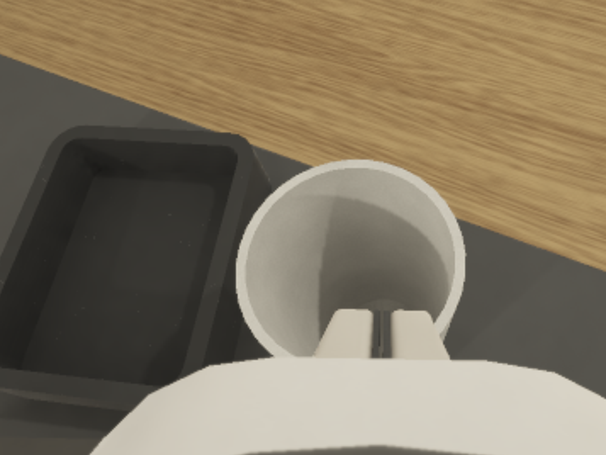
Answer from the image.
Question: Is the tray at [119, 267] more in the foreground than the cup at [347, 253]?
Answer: No

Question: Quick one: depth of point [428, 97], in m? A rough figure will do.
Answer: Around 1.29 metres

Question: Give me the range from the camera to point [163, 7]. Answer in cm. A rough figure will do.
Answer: Around 156 centimetres

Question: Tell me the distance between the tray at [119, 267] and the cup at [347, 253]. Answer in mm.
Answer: Around 134 millimetres

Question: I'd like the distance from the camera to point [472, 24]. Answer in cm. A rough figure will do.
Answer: Around 135 centimetres

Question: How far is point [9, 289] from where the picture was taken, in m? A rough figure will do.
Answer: Around 0.30 metres

